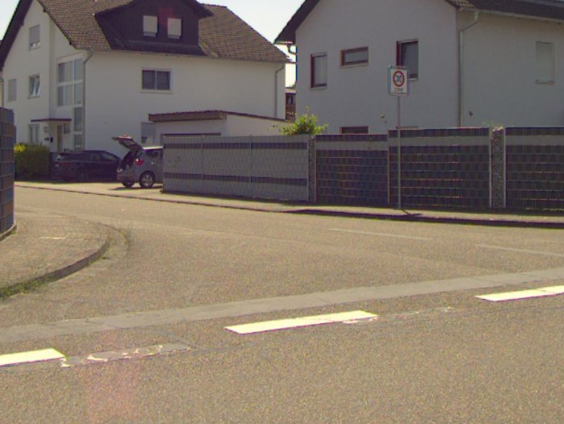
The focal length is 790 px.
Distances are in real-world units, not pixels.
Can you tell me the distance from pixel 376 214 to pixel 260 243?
17.4 ft

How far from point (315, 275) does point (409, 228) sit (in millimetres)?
4869

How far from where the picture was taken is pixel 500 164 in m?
19.6

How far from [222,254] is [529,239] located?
4807 millimetres

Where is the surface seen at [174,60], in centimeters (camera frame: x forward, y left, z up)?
(4230, 581, 784)

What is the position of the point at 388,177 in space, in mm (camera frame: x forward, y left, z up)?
(20827, -2626, 873)

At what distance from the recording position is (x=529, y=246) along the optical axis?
11.3 meters

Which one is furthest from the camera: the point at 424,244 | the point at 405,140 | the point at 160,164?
the point at 160,164

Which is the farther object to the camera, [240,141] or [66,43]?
[66,43]

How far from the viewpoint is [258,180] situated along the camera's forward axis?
24.3 m

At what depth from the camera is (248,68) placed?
4537cm

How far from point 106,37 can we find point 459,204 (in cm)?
2554

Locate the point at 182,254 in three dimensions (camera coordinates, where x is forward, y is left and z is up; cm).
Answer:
(959, 121, -50)

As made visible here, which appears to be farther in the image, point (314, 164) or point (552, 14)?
point (552, 14)

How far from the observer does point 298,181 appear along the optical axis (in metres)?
23.1

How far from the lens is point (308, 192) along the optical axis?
22.4m

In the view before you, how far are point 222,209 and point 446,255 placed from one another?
664 centimetres

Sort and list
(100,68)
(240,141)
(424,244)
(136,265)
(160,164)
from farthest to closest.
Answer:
1. (100,68)
2. (160,164)
3. (240,141)
4. (424,244)
5. (136,265)

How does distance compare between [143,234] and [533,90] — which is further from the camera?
[533,90]

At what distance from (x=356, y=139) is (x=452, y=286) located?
44.6ft

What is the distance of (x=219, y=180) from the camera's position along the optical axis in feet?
84.4

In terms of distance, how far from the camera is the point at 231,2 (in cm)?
5039

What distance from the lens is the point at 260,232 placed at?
39.5ft
